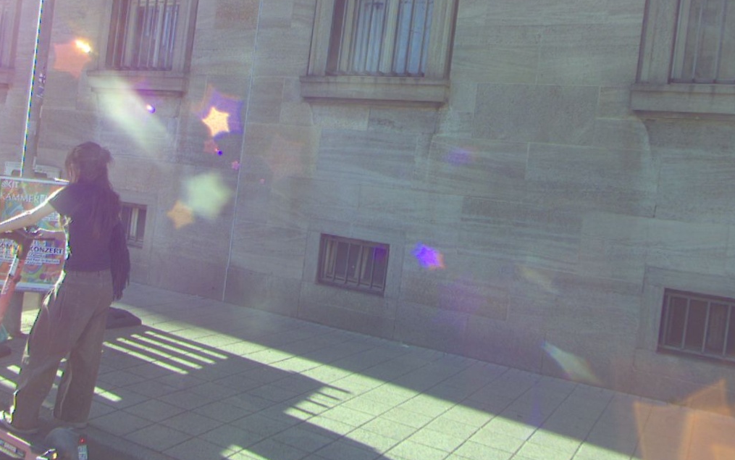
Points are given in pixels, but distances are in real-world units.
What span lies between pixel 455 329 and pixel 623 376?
4.90 ft

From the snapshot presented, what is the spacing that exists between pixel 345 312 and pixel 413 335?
78 centimetres

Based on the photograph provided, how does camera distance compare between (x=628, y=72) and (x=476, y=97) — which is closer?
(x=628, y=72)

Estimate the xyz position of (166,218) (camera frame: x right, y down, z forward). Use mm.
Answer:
(-2504, -142, 8674)

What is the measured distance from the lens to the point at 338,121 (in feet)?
25.3

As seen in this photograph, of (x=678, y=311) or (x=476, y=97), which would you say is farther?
(x=476, y=97)

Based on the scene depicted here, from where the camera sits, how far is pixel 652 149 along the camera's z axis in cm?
643

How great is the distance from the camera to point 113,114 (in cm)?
915

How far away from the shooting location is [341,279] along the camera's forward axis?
7.87 m

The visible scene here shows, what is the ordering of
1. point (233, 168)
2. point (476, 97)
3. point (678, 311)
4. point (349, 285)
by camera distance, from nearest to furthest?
1. point (678, 311)
2. point (476, 97)
3. point (349, 285)
4. point (233, 168)

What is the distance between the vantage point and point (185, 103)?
858cm

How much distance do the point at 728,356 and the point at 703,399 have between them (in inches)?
16.2

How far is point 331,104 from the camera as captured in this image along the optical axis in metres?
7.74

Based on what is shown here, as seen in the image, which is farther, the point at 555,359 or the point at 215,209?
the point at 215,209

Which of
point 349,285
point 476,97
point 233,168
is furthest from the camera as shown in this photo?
point 233,168

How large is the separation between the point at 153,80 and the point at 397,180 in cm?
351

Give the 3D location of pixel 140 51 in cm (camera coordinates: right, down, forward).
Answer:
(-303, -228, 916)

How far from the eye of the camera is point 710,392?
6198mm

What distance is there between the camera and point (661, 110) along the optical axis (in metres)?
6.33

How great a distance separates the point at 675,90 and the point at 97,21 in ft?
23.4

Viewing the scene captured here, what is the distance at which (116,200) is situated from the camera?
3.96m

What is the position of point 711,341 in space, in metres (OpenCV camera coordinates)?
(2.86, 0.90, 6.42)

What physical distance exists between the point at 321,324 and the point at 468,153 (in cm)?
233
